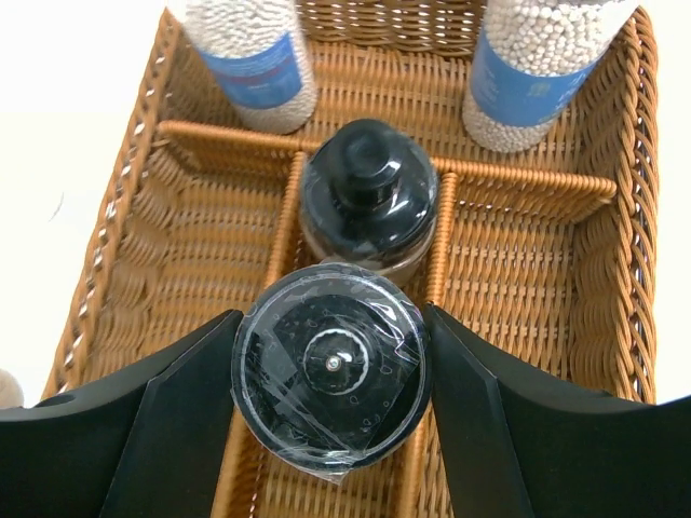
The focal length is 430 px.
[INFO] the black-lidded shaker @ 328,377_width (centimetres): 6
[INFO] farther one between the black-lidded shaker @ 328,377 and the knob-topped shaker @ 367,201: knob-topped shaker
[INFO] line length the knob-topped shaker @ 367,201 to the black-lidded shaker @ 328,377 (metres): 0.06
